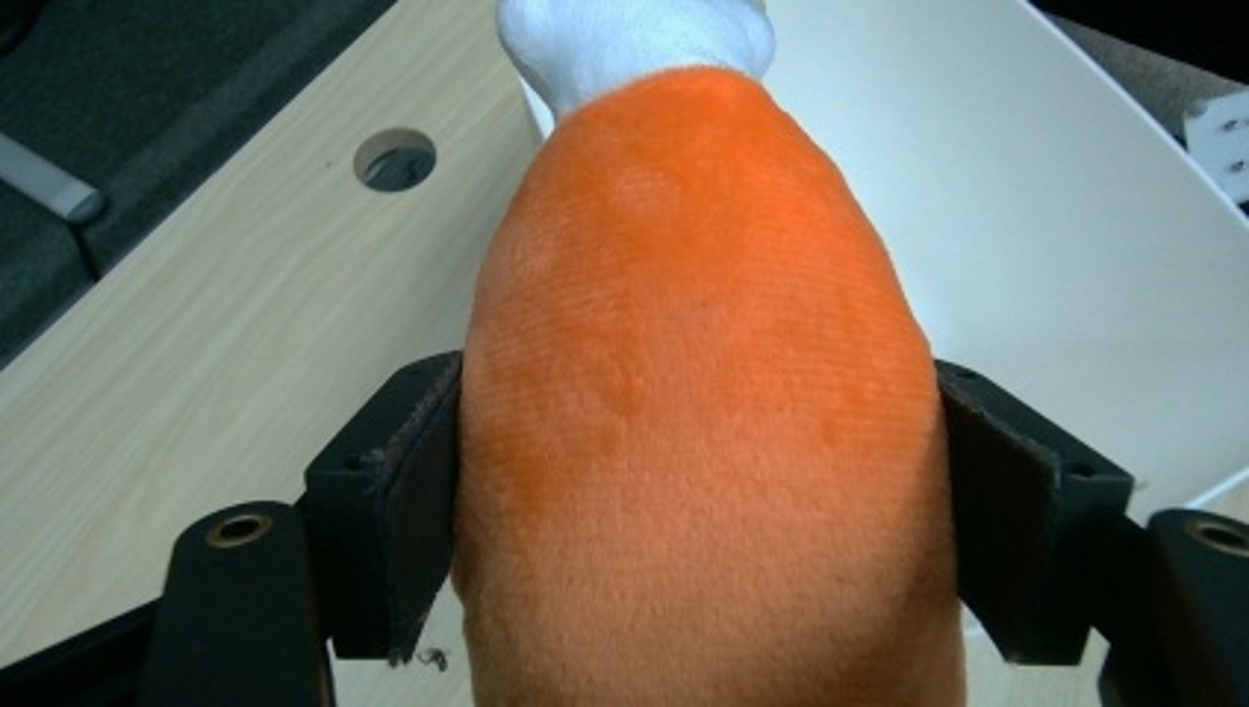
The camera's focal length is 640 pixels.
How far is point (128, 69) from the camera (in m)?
1.222
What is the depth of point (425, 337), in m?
0.336
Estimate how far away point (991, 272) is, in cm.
29.8
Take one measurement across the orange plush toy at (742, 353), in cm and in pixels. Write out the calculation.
Physical size: about 5.8 cm
Edge pixels: (466, 353), (929, 353)
Size in the image = 929 - 466 = 463 px
